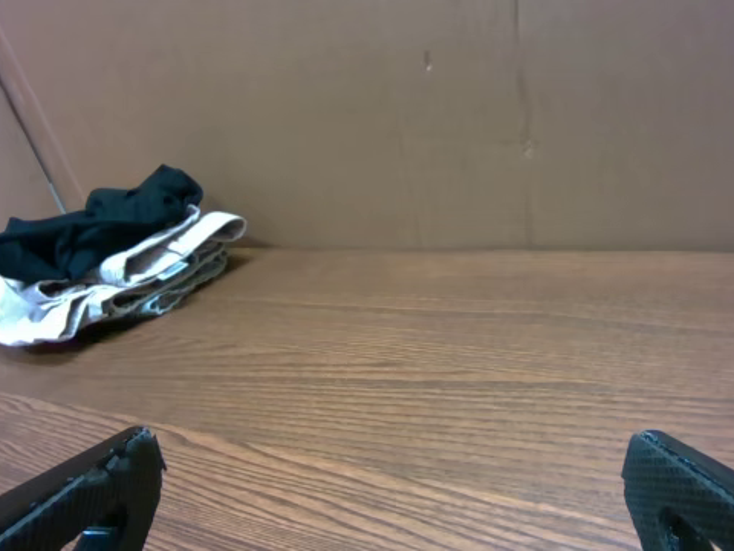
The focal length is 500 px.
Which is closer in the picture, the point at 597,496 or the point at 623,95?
the point at 597,496

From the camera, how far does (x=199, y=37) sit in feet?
2.167

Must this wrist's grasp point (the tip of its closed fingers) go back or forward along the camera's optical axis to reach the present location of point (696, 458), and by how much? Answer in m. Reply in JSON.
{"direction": "back", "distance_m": 0.020}

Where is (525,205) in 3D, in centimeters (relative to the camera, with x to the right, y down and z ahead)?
(19.3, -8.5, 59.3)

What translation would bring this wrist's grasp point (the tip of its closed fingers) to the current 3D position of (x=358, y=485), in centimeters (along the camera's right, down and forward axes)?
(-1.0, 10.6, 23.6)

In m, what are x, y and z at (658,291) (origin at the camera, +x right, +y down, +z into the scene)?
(0.290, 0.016, 0.476)

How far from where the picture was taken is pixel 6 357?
0.614m

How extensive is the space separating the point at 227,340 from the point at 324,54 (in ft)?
1.165

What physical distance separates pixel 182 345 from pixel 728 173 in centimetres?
60.9

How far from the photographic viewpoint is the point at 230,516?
33.0 centimetres

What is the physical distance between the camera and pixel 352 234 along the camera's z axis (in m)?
0.721

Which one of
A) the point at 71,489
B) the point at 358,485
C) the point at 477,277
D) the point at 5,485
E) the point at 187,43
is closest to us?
the point at 71,489

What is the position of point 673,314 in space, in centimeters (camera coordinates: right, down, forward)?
(28.1, 3.5, 43.7)

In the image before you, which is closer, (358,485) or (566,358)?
(358,485)

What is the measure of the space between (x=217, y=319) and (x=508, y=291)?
0.341m

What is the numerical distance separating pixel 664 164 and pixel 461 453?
387 millimetres

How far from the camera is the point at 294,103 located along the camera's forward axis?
0.649 metres

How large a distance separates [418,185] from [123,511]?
0.582 meters

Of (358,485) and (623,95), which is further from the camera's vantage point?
(623,95)

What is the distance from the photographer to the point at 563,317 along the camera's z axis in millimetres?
468

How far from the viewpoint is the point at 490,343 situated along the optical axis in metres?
0.451

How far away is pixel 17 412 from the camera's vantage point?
0.495 meters

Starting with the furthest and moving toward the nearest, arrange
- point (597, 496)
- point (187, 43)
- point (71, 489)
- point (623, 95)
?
point (187, 43), point (623, 95), point (597, 496), point (71, 489)

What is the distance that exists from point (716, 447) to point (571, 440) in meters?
0.087

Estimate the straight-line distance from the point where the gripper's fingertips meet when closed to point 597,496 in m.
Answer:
0.254

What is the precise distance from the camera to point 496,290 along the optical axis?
541 mm

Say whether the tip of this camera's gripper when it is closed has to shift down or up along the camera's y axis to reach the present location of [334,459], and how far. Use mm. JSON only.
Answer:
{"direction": "down", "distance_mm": 98}
